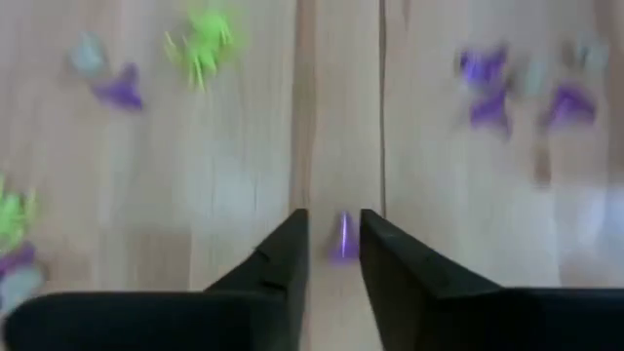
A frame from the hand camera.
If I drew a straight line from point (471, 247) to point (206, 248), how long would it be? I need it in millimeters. About 124 millimeters.
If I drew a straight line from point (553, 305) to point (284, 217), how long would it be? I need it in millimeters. About 118 millimeters.
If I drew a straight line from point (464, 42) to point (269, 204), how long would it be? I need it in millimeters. About 130 millimeters.
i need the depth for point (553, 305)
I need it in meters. About 0.035 meters.
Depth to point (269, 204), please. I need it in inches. About 5.8 inches.
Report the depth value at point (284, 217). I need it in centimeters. About 14.6 centimeters.
